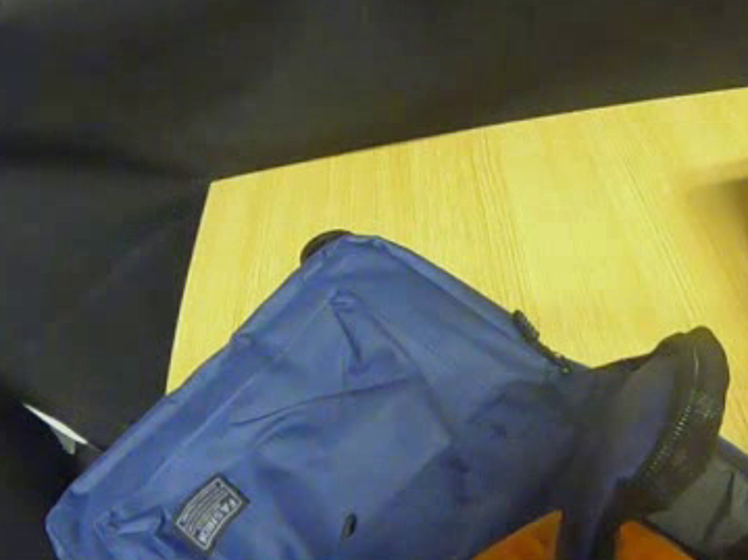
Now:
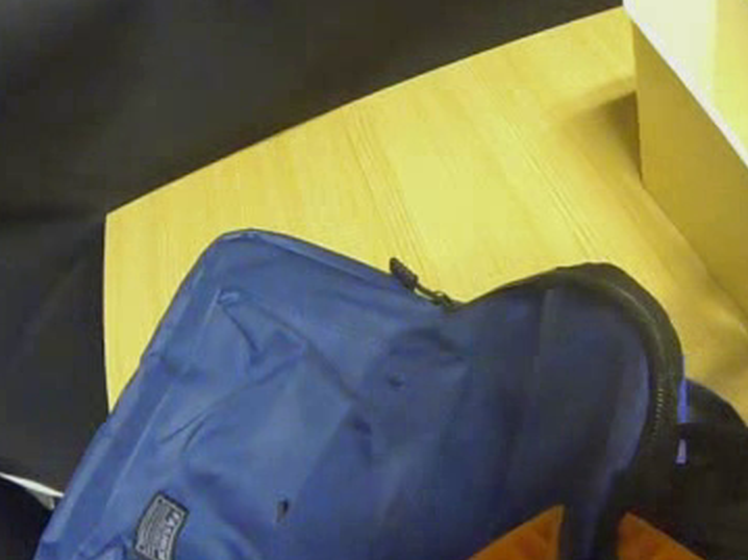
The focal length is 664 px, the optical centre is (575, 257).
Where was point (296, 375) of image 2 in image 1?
[397, 397]
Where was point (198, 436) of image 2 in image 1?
[276, 429]
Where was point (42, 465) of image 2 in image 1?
[73, 408]
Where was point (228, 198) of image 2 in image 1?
[339, 195]
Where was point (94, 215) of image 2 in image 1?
[200, 180]
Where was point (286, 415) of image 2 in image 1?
[377, 433]
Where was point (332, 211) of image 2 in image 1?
[443, 230]
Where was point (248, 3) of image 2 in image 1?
[411, 8]
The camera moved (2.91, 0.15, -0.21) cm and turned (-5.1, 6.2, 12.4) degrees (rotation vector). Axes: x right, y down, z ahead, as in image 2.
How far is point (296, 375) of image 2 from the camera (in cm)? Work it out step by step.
Match in image 1: (397, 397)
Lens distortion: too large to triangulate
Estimated depth ≈ 35.1 cm
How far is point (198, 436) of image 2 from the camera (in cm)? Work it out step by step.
Match in image 1: (276, 429)
Lens distortion: too large to triangulate
Estimated depth ≈ 32.5 cm
